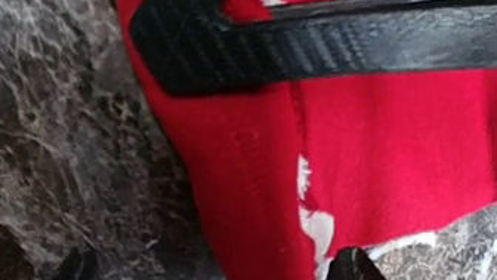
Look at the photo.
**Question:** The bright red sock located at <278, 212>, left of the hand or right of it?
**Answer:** right

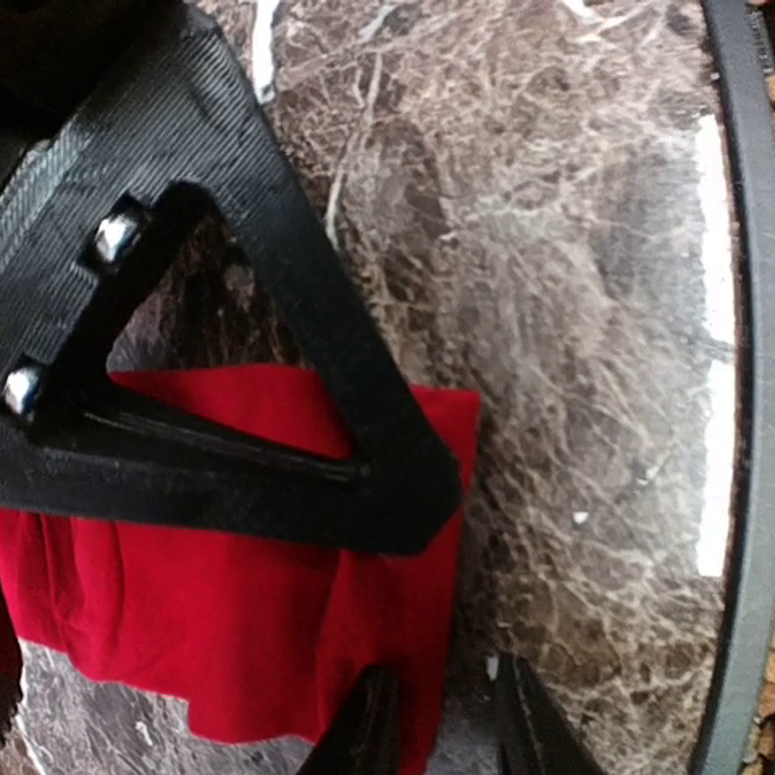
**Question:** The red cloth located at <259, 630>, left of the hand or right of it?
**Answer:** left

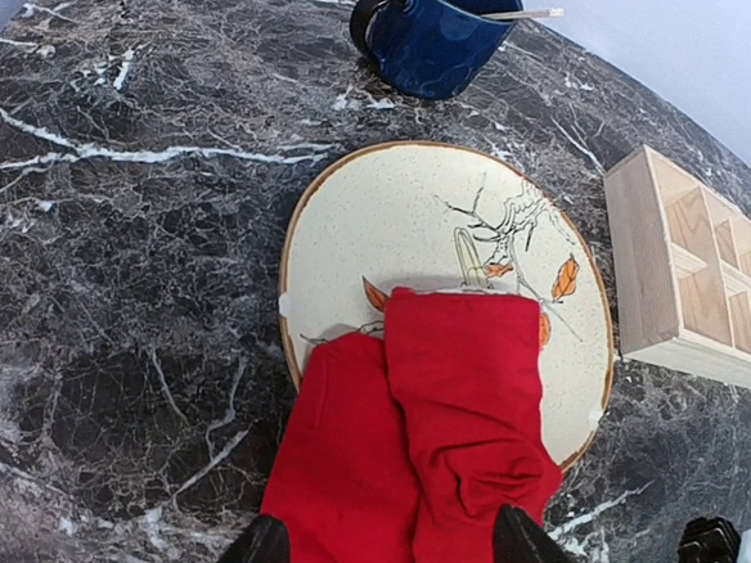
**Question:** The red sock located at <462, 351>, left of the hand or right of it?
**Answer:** right

